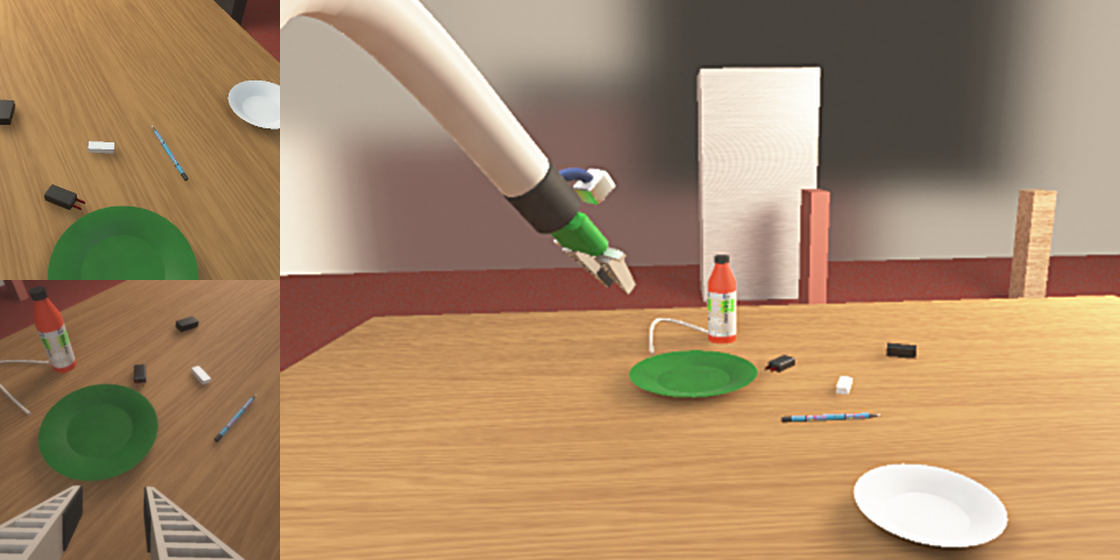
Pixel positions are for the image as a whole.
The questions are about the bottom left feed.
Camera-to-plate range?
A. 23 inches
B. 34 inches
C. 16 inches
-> C. 16 inches
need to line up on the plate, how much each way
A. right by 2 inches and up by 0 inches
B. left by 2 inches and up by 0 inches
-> B. left by 2 inches and up by 0 inches
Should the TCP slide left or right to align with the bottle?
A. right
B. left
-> B. left
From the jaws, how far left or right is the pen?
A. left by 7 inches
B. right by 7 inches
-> B. right by 7 inches
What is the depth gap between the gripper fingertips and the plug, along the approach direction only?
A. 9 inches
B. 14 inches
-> B. 14 inches
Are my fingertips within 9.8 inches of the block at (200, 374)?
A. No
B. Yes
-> A. No
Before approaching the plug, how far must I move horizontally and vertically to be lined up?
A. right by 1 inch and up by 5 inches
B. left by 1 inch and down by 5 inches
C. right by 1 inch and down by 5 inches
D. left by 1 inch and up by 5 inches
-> A. right by 1 inch and up by 5 inches
